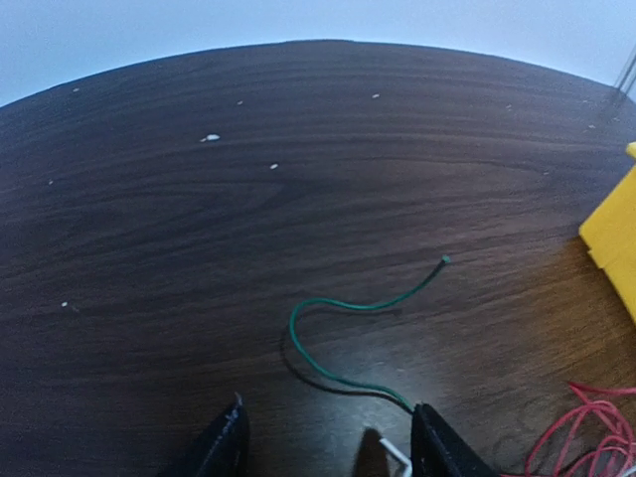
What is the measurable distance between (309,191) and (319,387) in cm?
10.8

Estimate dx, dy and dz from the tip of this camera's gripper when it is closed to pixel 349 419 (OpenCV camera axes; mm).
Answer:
(8, 15, 27)

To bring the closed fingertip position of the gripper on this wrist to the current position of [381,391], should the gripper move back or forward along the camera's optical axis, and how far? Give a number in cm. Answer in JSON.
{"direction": "forward", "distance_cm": 3.5}

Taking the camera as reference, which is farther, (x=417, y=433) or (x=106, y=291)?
(x=106, y=291)

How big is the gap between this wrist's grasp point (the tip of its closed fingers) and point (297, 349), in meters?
0.046

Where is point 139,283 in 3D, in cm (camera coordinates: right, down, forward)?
(-9.2, 1.7, 14.7)

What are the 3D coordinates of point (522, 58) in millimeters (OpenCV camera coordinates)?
(310, -301, 408)

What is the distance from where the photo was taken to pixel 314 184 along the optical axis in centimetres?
19.2

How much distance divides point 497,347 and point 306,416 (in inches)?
3.69

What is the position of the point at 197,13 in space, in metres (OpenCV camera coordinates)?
(-0.144, -0.262, 0.291)

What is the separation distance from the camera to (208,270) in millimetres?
154

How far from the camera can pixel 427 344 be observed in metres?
0.141

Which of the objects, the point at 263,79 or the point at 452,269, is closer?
the point at 452,269

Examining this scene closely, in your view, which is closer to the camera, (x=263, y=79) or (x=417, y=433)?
(x=417, y=433)

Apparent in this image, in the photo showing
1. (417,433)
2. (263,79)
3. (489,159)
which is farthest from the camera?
(263,79)

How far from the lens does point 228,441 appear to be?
0.242 ft

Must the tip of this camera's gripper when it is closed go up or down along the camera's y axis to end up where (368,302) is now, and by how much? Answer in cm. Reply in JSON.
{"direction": "up", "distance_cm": 2.8}

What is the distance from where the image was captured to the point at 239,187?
18.7cm

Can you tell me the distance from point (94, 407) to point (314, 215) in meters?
0.145

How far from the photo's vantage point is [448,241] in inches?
6.87

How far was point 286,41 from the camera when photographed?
0.331m

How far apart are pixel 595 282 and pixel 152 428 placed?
255 mm

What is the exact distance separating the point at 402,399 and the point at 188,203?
0.491ft

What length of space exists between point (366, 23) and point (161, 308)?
0.387 m

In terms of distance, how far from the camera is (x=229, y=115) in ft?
0.752

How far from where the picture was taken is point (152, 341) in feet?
0.431

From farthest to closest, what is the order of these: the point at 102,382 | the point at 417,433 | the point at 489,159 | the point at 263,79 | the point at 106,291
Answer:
the point at 263,79
the point at 489,159
the point at 106,291
the point at 102,382
the point at 417,433
